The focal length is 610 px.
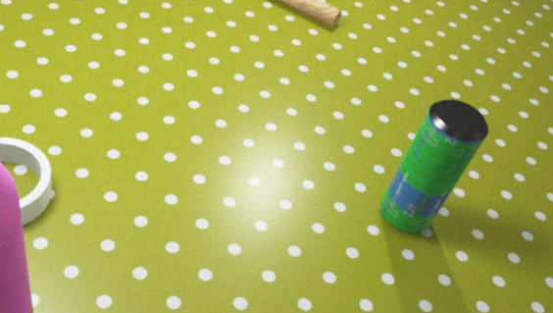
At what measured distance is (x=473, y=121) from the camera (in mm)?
543

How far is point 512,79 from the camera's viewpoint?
34.06 inches

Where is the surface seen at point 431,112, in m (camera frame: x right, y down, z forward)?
(0.134, -0.038, 0.543)

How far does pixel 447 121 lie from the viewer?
0.535 metres

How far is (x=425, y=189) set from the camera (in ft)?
1.876

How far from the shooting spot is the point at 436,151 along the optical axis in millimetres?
543

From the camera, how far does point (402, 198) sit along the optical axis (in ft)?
1.940

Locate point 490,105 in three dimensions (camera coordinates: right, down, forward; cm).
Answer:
(27.3, -6.5, 81.0)

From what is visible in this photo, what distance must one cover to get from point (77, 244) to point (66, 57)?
268 millimetres

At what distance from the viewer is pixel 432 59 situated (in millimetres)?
860

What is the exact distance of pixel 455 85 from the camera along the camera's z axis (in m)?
0.825

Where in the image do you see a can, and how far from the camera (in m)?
[433, 165], 0.552 m
